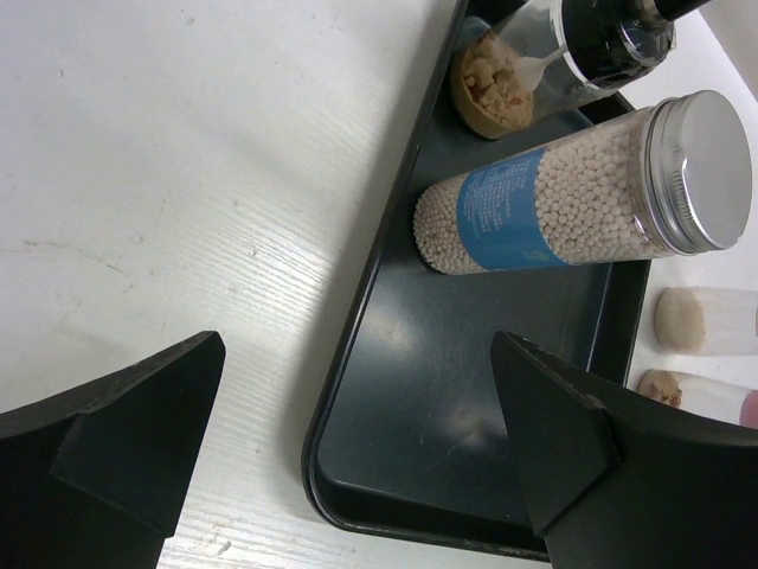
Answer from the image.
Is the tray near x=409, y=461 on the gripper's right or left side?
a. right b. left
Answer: a. right
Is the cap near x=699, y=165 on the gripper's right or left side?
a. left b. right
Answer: b. right
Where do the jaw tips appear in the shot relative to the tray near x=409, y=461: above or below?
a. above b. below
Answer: a. above
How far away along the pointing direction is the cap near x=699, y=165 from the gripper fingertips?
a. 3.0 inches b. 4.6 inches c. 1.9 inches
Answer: c. 1.9 inches
